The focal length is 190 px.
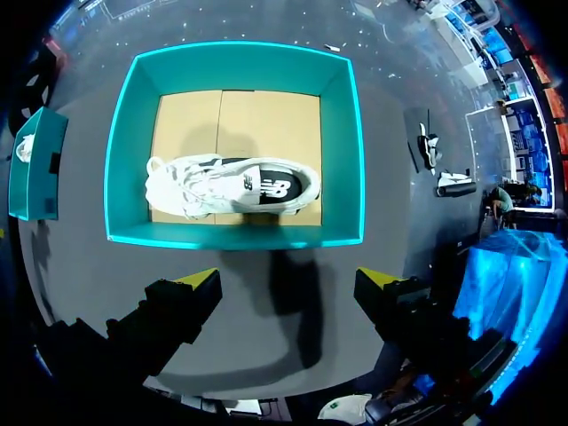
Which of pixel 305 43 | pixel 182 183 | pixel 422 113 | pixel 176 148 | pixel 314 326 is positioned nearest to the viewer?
pixel 182 183

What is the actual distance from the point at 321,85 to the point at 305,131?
0.348 feet

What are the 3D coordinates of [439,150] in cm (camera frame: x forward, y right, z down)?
(147.4, 167.5, -59.8)

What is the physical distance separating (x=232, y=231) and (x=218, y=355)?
356 millimetres

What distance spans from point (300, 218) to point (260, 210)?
13.0 centimetres

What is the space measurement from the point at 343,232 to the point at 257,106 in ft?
0.944

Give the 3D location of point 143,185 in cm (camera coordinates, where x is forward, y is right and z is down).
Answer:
(28.0, -26.9, -3.9)

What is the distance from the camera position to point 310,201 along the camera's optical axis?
0.811 feet

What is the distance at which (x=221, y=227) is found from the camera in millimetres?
309

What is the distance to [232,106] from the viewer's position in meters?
0.329

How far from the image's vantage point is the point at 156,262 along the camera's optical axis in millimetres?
312

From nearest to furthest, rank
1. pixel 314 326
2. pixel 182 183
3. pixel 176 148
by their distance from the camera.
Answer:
pixel 182 183
pixel 176 148
pixel 314 326

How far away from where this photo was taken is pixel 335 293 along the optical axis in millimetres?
399

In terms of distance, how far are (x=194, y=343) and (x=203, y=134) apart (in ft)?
1.581

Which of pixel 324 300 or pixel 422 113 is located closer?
pixel 324 300

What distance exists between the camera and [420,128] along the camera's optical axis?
4.659 feet

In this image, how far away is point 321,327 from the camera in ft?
1.302

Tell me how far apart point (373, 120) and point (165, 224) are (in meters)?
0.520

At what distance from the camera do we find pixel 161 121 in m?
0.297

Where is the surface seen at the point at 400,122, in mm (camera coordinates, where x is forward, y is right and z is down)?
(429, 330, -240)

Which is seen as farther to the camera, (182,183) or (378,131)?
(378,131)

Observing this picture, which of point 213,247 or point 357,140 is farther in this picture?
point 357,140

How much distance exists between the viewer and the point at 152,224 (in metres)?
0.285
